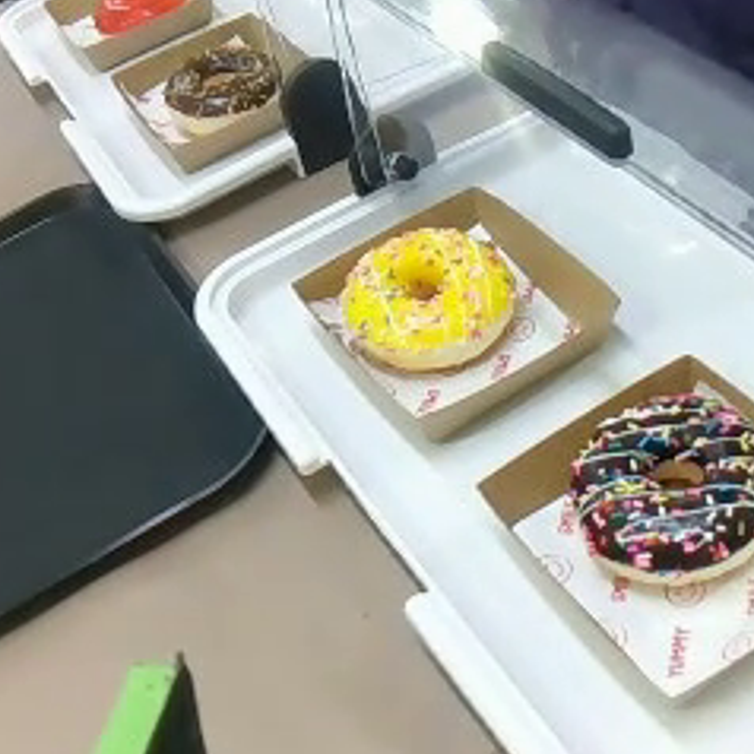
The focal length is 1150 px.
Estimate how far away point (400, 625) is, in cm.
50.4
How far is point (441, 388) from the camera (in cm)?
56.4
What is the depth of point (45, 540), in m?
0.59
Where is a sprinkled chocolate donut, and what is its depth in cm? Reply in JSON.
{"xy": [685, 527], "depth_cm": 45.1}
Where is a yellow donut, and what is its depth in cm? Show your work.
Location: (432, 289)
Edge pixels: (343, 299), (511, 299)
Span in the image = 511 - 343 = 168 px
Physical span ≈ 8.9 cm
Distance = focal length * physical span / span in the image = 1150 * 8.9 / 168 = 60.9 cm
